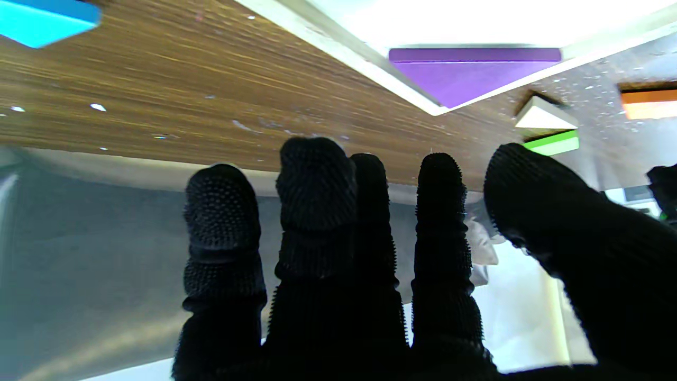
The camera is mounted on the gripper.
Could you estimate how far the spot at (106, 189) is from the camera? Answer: It's 32.5 cm away.
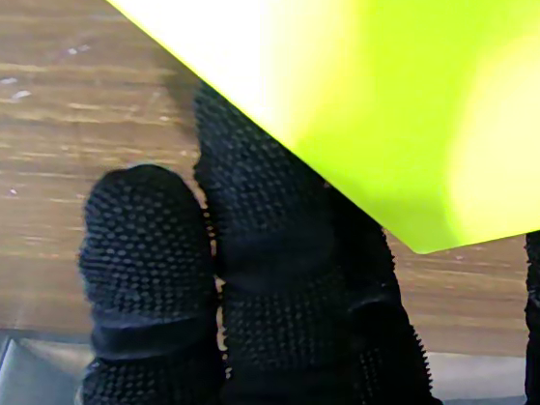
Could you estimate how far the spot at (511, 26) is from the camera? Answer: It's 6.1 cm away.
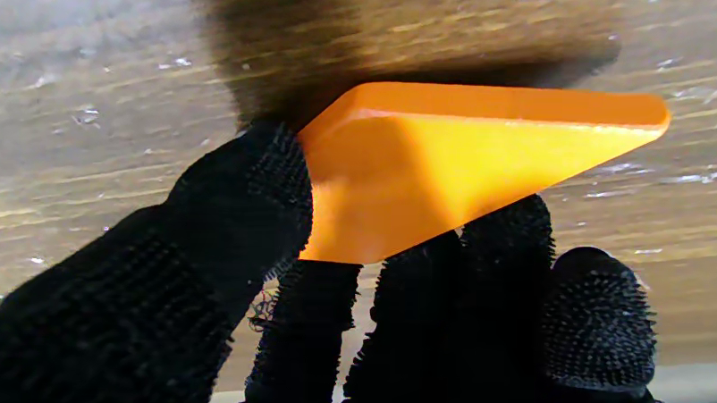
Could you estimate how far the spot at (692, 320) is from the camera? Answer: It's 23.5 cm away.
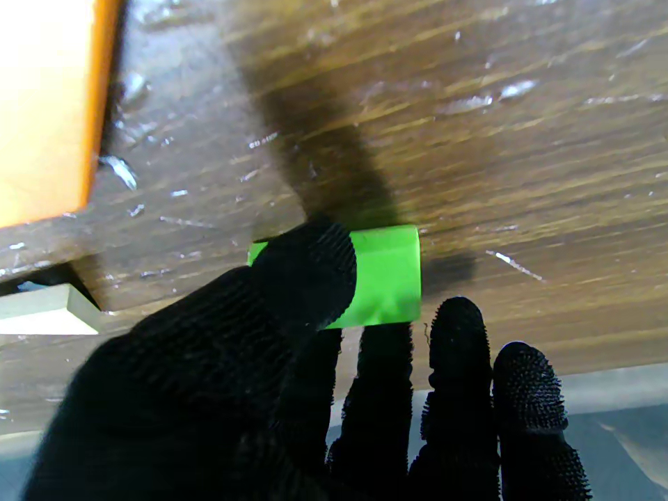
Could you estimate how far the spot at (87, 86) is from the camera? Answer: It's 5.4 cm away.
